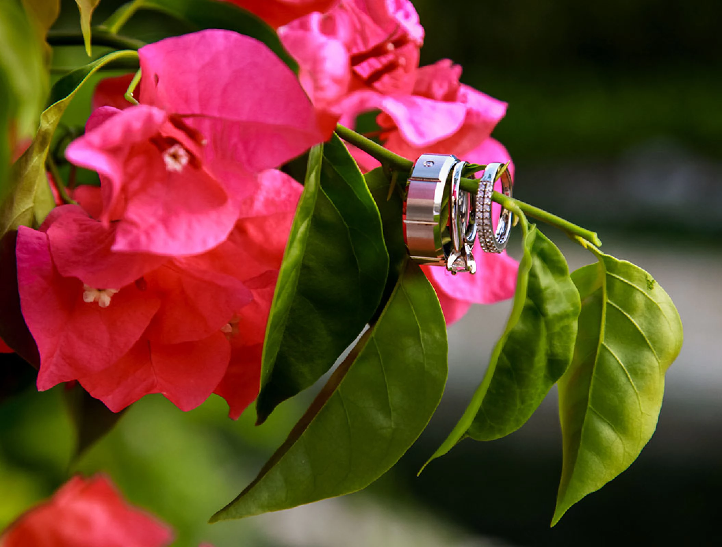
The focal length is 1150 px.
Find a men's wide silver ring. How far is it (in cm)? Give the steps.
Position in the image: (427, 209)
Edge pixels: (422, 263), (431, 154)
Size in pixels = √((431 - 422)² + (263 - 154)²) = 109 px
Real size ≈ 2.2 cm
Depth = focal length × real size / size in pixels = 1150 × 2.2 / 109 = 23.2 cm
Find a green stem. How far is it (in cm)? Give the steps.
Position in the image: (466, 185)
Edge pixels: (336, 131), (600, 242)
Size in pixels = √((600 - 336)² + (242 - 131)²) = 286 px
Real size ≈ 5.8 cm
Depth = focal length × real size / size in pixels = 1150 × 5.8 / 286 = 23.3 cm
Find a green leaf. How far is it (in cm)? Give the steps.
Position in the image: (323, 278)
Edge pixels: (265, 418), (347, 150)
Size in pixels = √((347 - 265)² + (418 - 150)²) = 280 px
Real size ≈ 5.4 cm
Depth = focal length × real size / size in pixels = 1150 × 5.4 / 280 = 22.2 cm
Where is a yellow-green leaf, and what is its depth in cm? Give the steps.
Position in the image: (614, 375)
Edge pixels: (556, 522), (636, 267)
Size in pixels = √((636 - 556)² + (522 - 267)²) = 267 px
Real size ≈ 5.5 cm
Depth = focal length × real size / size in pixels = 1150 × 5.5 / 267 = 23.7 cm
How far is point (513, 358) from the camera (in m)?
0.22
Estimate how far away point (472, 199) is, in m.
0.24
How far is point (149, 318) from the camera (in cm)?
22.9
